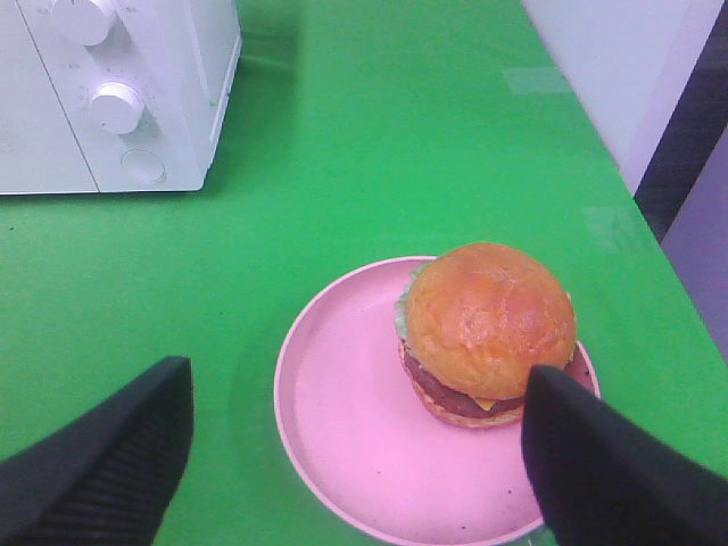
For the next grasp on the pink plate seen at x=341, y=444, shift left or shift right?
left
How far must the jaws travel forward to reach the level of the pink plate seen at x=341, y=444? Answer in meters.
approx. 0.193 meters
